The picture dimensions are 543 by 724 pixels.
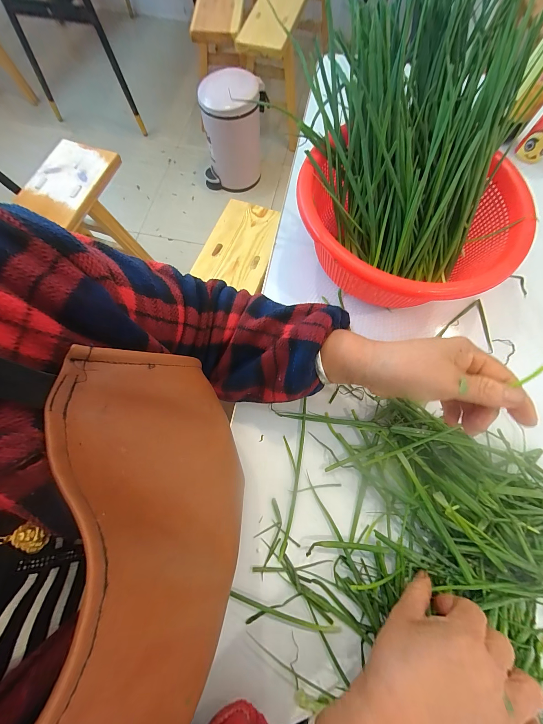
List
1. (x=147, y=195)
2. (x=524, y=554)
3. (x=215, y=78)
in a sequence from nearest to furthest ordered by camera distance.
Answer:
(x=524, y=554)
(x=215, y=78)
(x=147, y=195)

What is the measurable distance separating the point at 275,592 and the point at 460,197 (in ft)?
1.693

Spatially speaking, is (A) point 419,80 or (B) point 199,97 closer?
(A) point 419,80

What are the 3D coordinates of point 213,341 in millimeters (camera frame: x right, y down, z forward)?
(-65, -23, 311)

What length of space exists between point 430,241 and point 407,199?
0.062m

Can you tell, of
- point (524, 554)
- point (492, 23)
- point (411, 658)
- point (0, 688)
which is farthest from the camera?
point (492, 23)

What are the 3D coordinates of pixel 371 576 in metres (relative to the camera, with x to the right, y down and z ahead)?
(0.108, 0.232, 0.299)

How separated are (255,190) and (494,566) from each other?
5.122ft

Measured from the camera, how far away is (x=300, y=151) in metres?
0.475

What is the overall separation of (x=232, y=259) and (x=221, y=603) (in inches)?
28.71

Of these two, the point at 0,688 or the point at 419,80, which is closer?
the point at 0,688

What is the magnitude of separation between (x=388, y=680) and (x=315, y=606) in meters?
0.102

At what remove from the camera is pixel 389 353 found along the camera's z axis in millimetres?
250

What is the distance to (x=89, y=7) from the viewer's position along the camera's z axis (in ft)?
4.616

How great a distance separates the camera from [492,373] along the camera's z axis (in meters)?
0.234

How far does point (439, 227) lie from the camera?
353 millimetres

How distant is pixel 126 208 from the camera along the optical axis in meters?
1.420

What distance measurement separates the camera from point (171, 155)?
1475mm

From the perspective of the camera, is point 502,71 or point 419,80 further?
point 419,80

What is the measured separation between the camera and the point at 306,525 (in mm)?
319

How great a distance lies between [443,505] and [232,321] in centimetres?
29.7

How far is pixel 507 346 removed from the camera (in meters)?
0.394

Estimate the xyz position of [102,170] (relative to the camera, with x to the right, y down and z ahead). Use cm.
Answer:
(-54.0, -61.3, 88.5)
